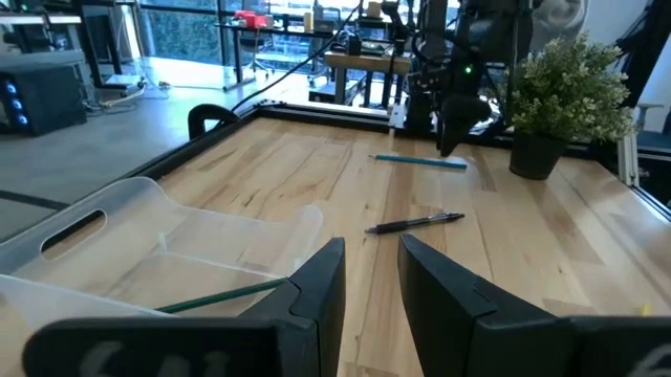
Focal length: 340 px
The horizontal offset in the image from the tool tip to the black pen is 132 mm to the right.
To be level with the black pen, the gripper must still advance 311 mm.
